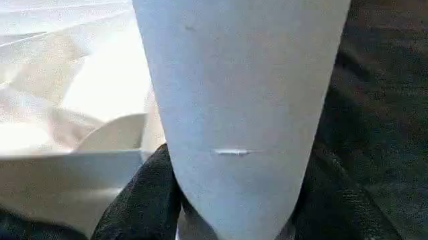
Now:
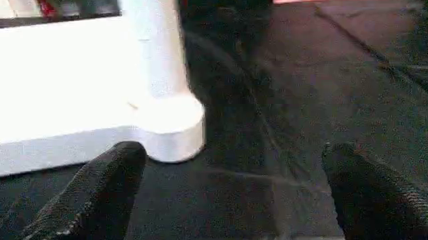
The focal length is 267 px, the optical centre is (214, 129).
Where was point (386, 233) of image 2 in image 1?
on the gripper
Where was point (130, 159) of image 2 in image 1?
on the gripper
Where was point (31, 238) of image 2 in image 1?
on the gripper
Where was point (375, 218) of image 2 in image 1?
on the gripper
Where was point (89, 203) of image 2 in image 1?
on the gripper
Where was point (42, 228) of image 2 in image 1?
on the gripper
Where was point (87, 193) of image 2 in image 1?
on the gripper
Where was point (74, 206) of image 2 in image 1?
on the gripper
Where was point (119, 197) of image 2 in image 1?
on the gripper
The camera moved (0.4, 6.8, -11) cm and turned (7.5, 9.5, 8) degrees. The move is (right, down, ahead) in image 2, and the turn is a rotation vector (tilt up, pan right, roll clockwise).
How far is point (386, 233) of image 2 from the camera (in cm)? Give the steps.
Match in image 1: it moves with the camera, so can't triangulate
Depth by eye ≈ 6.9 cm
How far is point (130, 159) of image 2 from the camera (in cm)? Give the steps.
Match in image 1: it moves with the camera, so can't triangulate
Depth by eye ≈ 9.0 cm
